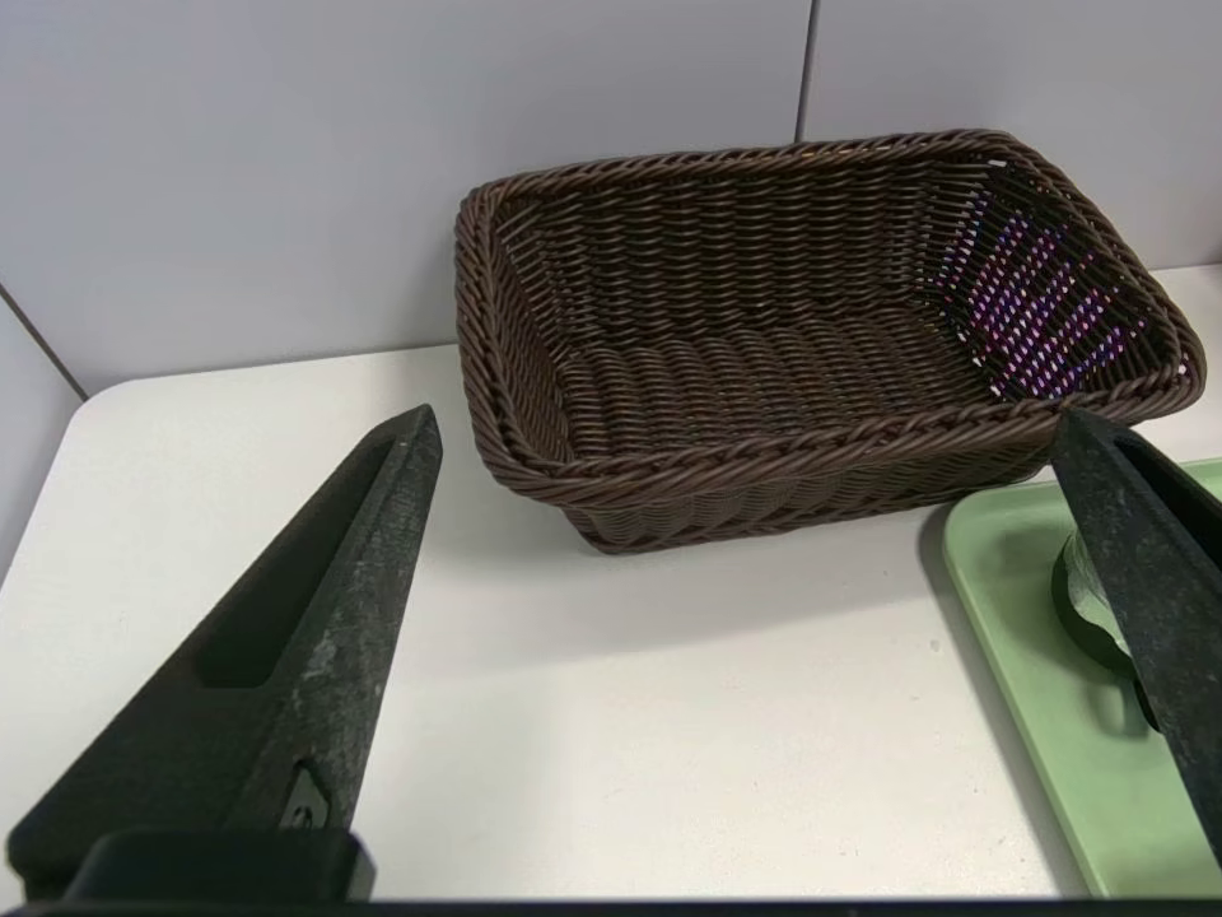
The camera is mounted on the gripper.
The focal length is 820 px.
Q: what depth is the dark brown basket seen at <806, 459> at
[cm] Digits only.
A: 29.5
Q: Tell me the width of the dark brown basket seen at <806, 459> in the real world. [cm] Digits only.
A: 19.2
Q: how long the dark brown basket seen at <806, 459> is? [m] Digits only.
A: 0.299
